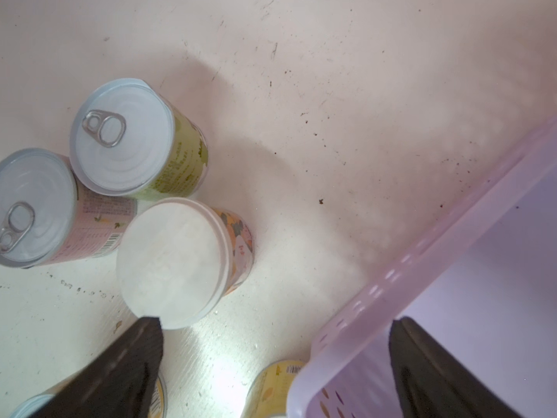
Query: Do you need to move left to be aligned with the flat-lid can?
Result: yes
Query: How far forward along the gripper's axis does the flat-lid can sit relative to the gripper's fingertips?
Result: 4.9 centimeters
